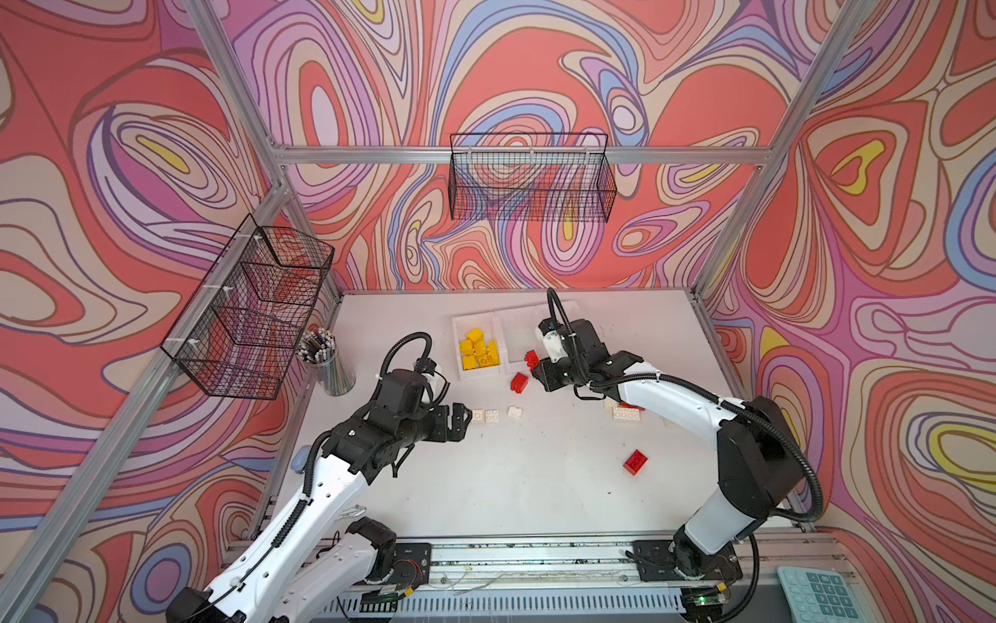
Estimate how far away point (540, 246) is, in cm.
117.7
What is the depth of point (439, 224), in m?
1.11
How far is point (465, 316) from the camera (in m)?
1.08
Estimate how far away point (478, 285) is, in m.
1.28
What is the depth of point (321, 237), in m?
1.13
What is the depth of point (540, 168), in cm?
99.0
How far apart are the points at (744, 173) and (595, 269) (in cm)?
46.0
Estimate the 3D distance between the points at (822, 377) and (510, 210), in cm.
83.2
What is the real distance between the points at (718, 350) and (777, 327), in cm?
22.1
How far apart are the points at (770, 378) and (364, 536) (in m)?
0.99
